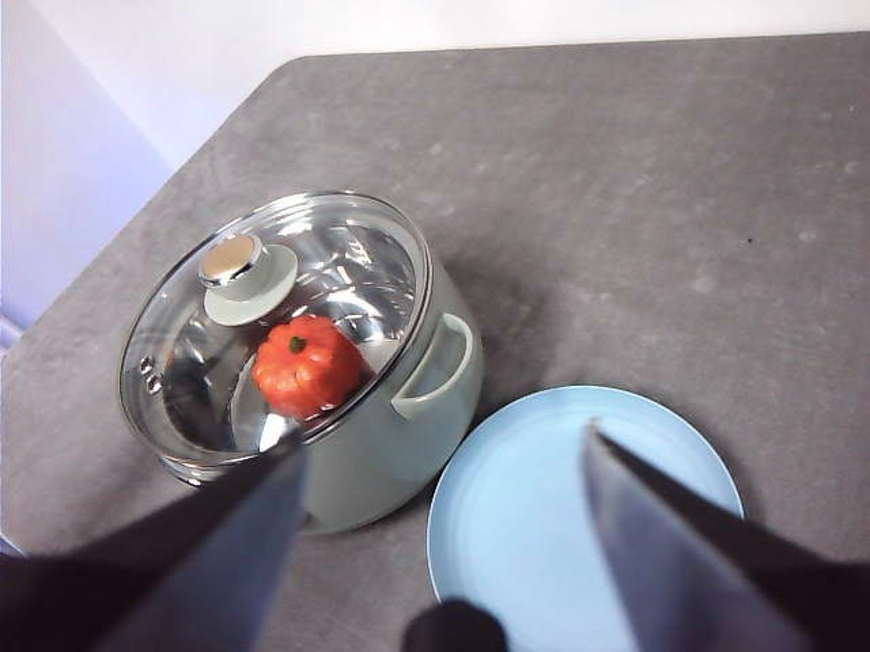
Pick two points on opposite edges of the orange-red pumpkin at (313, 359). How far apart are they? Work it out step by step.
Real size ≈ 7.4 cm
Opposite edges: (269, 402), (342, 333)
Apparent size = √((342 - 269)² + (402 - 333)²) = 100 px
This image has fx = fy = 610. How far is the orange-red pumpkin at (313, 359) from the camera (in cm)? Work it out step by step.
Depth = focal length · real size / apparent size = 610 · 7.4 / 100 = 45.1 cm
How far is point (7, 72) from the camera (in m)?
1.306
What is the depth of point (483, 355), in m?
0.482
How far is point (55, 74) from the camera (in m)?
1.358
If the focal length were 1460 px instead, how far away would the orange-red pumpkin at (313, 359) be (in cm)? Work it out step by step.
Depth = focal length · real size / apparent size = 1460 · 7.4 / 100 = 108.0 cm
